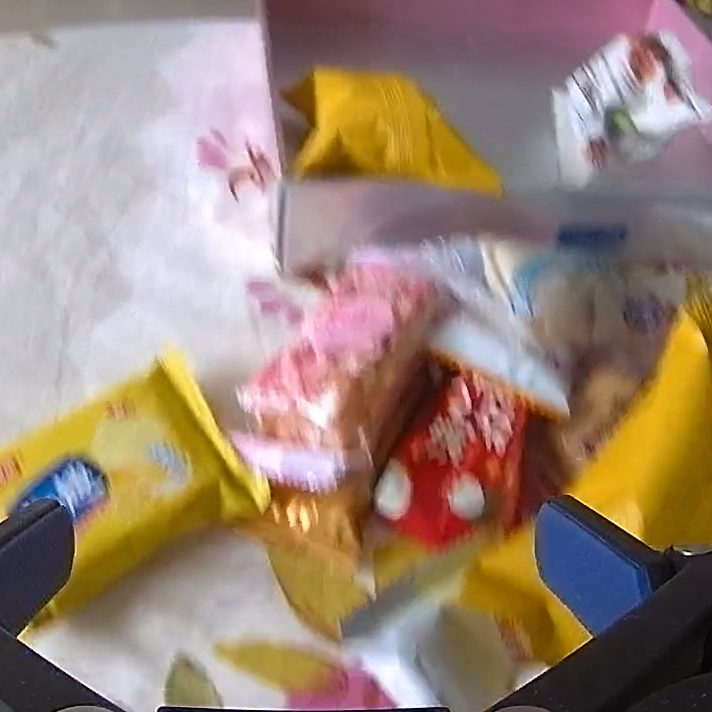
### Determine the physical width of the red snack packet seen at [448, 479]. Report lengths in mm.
Just about 41 mm.

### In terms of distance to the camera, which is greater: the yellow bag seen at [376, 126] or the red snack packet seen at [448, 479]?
The yellow bag is the more distant one.

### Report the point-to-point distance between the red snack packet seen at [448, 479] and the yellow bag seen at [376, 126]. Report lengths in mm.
Approximately 126 mm.

